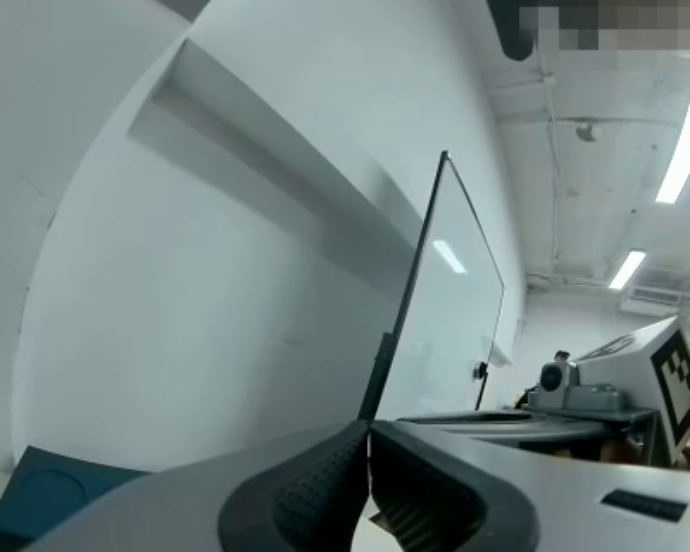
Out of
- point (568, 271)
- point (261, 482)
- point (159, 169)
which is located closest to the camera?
point (261, 482)

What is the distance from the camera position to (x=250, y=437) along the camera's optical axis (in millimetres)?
635

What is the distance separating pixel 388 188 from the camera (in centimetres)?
72.8

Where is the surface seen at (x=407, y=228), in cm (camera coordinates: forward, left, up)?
(81.4, -19.9, 15.4)

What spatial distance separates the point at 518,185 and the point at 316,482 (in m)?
2.567

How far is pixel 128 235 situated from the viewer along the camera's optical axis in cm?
42.2

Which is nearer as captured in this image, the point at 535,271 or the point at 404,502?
the point at 404,502

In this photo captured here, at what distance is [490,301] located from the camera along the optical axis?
46.89 inches

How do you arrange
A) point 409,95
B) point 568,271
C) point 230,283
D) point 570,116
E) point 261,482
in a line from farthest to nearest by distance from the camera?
point 568,271 > point 570,116 > point 409,95 > point 230,283 > point 261,482

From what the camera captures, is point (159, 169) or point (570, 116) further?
point (570, 116)

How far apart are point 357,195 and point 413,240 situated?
277 mm

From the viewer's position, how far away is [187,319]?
0.518m

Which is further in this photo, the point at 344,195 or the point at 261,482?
the point at 344,195

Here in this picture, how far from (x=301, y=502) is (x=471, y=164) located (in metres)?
1.497

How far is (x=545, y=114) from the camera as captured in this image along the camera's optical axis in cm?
126.7

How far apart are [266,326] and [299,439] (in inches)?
23.89

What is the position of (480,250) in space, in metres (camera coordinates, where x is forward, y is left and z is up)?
(0.978, -0.545, 0.109)

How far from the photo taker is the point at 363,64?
0.608 meters

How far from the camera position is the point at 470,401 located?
116.0 cm

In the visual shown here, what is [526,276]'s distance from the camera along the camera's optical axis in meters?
3.291

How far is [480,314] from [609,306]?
12.703ft

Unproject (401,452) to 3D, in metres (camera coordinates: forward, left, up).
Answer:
(0.078, -0.019, -0.062)

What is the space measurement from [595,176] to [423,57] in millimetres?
1746
